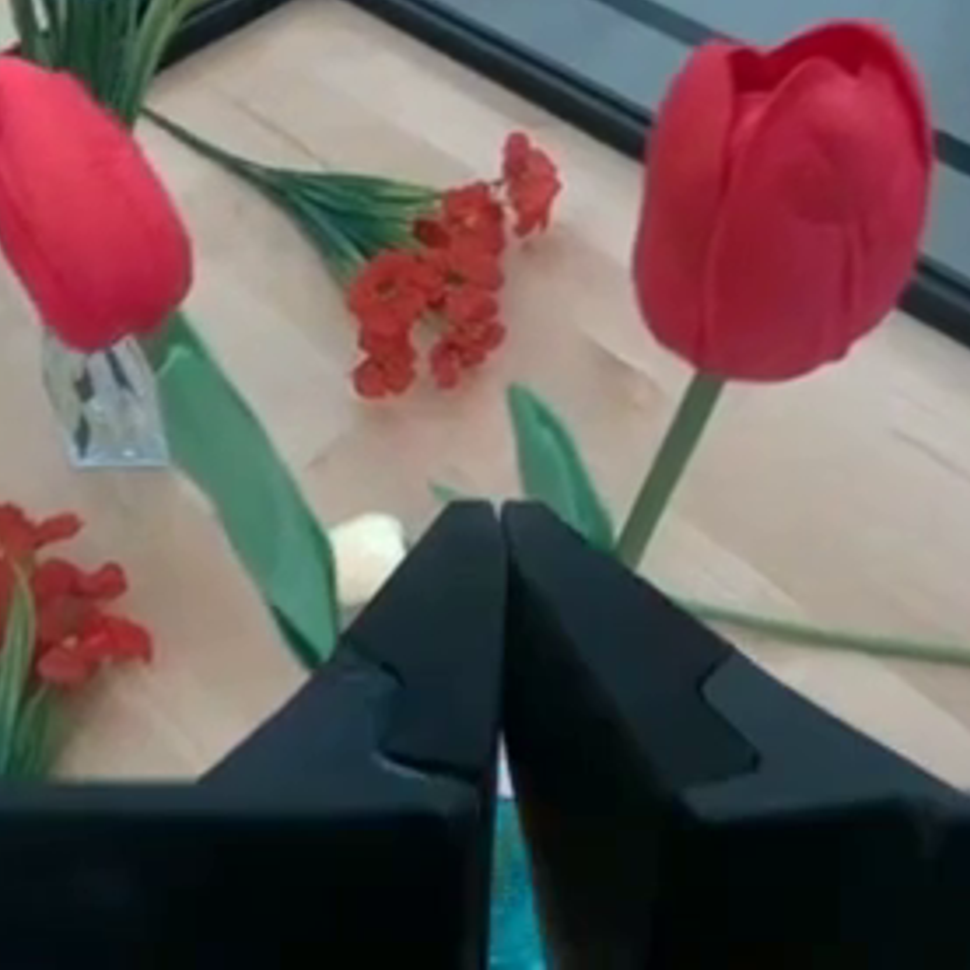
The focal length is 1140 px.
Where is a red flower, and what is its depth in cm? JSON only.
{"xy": [786, 176], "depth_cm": 12.6}
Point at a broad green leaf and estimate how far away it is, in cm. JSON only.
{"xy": [551, 467], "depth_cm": 18.3}
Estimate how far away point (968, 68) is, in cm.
204.0
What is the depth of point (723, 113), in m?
0.128
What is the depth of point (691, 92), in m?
0.132
